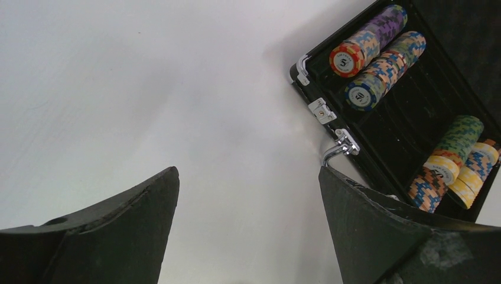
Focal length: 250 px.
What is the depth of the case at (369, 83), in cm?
32.3
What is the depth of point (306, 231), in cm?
27.4
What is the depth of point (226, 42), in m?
0.28
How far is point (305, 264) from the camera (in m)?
0.27
